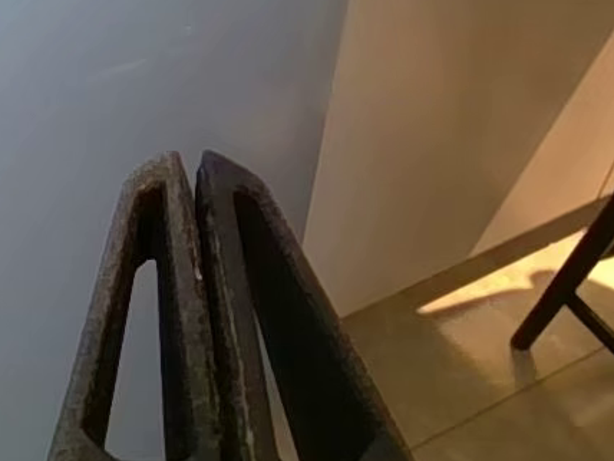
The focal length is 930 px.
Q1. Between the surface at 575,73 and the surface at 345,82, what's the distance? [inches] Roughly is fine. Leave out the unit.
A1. 15

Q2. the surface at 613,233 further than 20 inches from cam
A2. yes

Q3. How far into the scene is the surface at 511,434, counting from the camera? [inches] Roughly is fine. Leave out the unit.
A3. 50

